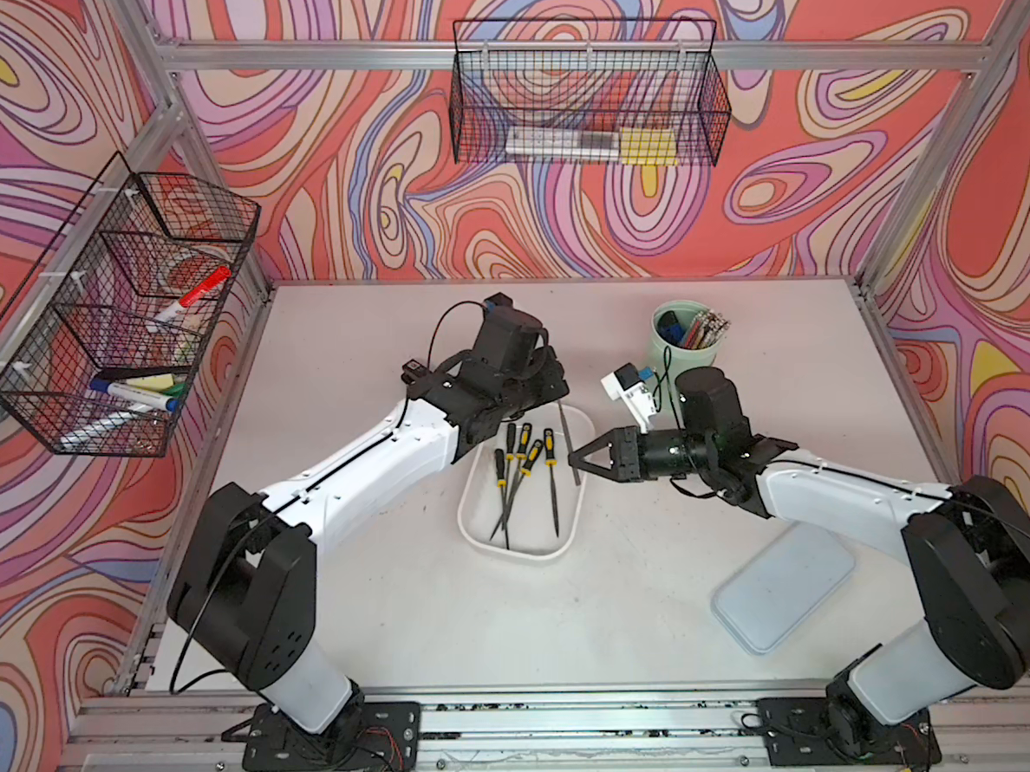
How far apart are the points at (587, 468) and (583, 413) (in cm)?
17.3
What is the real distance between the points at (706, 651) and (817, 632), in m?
0.151
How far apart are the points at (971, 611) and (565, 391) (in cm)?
43.1
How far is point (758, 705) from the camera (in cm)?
76.9
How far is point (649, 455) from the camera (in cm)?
76.3
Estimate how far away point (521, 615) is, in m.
0.842
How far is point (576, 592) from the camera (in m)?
0.863
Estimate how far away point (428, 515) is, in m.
0.933
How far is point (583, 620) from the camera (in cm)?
84.2
